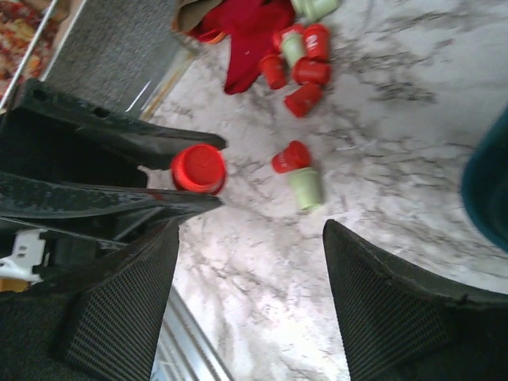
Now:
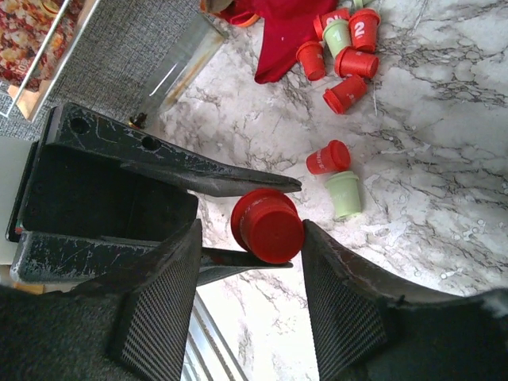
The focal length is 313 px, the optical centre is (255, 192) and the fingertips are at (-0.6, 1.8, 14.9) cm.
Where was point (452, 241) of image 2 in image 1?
[398, 222]
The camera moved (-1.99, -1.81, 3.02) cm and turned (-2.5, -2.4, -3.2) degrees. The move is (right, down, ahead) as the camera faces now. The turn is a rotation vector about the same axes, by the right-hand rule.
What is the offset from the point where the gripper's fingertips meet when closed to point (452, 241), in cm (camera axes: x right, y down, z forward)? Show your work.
Match in image 1: (398, 222)
Lens distortion: small
Without the rotation = (398, 222) rotated by (2.5, 2.4, 3.2) degrees = (412, 217)
Parallax in x = 412 - 452 = -40 px
Pixels from centre = 412 - 255 = 157 px
Depth = (focal length × move right - pixels from centre × move ahead) / parallax = (313 × (-1.99) - 157 × 3.02) / (-40) = (-622.87 - 474.14) / (-40) = -1097.01 / (-40) = 27.4 cm
Right of the camera ≈ 17.4 cm
Down from the camera ≈ 4.4 cm
From the fingertips = (right, down, depth) - fingertips = (17.4, 4.4, 27.4) - (-0.6, 1.8, 14.9) = (18.0, 2.6, 12.5) cm
If I closed now, would that point be between the fingertips? no
